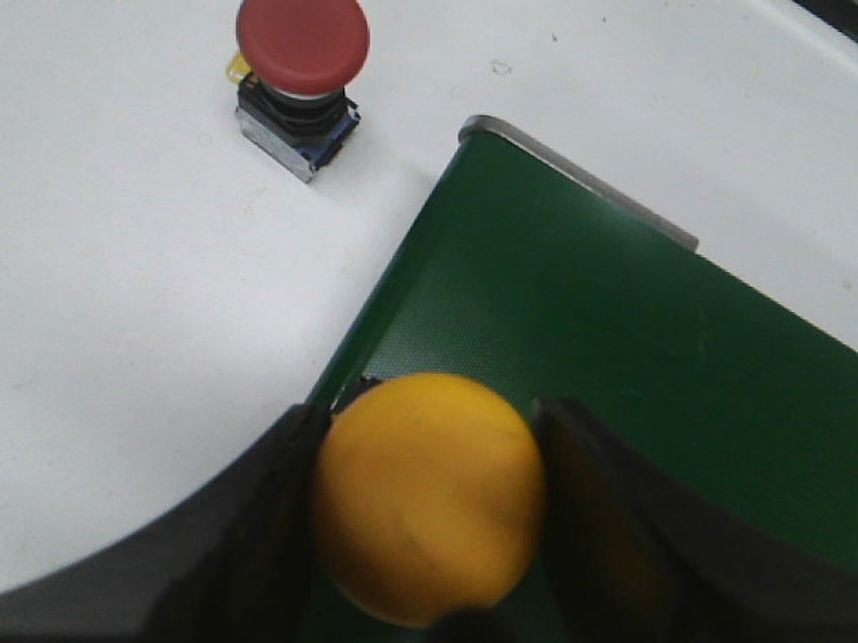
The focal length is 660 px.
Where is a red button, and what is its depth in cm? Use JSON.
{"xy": [304, 47], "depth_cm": 19.2}
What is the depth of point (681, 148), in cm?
29.7
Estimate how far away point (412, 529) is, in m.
0.099
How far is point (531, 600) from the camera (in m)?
0.176
